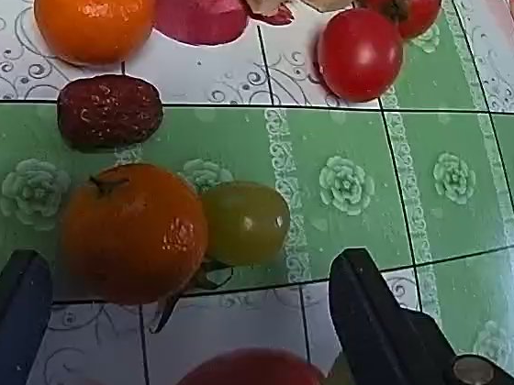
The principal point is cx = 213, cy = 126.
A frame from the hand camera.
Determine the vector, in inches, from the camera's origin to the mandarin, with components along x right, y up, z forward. (-0.5, -1.1, 4.9)
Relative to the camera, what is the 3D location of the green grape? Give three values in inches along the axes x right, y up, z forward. (0.6, -1.1, 5.7)
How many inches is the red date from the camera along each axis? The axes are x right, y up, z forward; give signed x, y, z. (-0.8, 0.0, 6.0)
